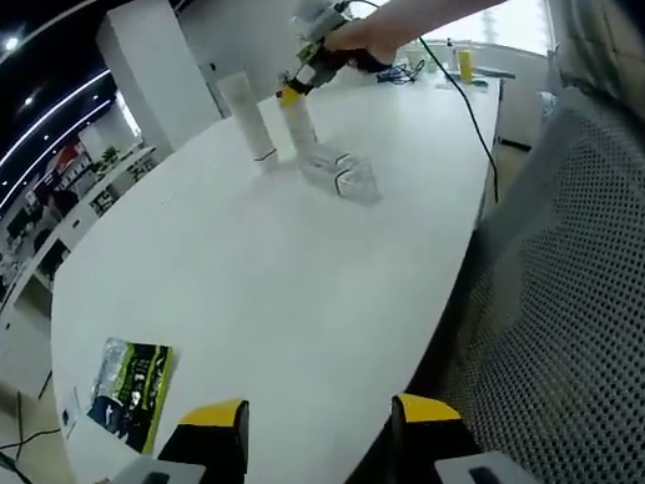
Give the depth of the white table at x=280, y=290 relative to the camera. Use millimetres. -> 239 mm or so.
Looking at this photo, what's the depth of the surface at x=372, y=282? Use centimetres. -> Around 21.8 cm.
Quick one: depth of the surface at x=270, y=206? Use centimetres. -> That's 35.6 cm.
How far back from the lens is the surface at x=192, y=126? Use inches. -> The camera is 97.1 in from the surface at x=192, y=126.
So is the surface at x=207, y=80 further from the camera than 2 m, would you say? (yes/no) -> Yes.
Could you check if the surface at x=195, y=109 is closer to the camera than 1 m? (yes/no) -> No.
